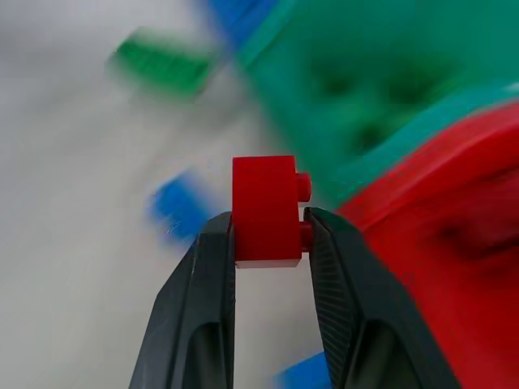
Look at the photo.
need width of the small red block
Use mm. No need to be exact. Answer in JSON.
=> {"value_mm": 19}
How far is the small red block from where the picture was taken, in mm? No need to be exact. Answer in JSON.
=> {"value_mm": 93}
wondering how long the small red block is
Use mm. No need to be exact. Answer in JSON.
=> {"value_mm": 34}
